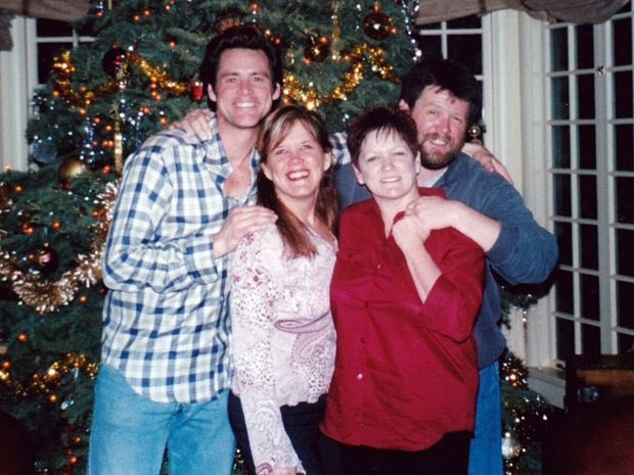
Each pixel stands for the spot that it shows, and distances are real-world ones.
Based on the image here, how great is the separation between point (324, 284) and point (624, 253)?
9.45 ft

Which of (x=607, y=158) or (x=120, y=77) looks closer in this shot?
(x=120, y=77)

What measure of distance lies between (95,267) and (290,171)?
1.63 metres

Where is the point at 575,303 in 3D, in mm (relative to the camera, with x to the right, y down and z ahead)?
(1581, 407, 4418)

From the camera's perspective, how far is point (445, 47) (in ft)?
15.3

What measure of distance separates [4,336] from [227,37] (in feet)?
7.93

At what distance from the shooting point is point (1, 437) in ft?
6.68

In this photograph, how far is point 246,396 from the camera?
1.74 metres

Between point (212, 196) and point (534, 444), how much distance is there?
2570 mm

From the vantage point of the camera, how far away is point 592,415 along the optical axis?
2.05 m

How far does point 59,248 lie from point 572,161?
298cm

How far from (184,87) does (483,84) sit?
2.20 m

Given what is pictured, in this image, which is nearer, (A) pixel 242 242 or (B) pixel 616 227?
(A) pixel 242 242

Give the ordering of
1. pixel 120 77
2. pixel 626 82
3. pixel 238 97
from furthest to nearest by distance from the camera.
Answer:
pixel 626 82 > pixel 120 77 > pixel 238 97

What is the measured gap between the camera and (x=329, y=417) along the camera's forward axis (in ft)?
5.84

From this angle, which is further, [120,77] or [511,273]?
[120,77]

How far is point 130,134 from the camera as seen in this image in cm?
330

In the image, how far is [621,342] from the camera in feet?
13.5

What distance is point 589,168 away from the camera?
4.32 meters

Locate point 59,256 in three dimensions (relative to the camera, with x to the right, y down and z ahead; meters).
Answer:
(-1.20, 0.09, 3.38)

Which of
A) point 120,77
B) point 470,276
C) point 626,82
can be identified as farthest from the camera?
point 626,82

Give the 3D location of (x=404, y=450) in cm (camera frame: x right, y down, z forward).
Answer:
(20, 49, 165)

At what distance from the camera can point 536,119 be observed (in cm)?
446
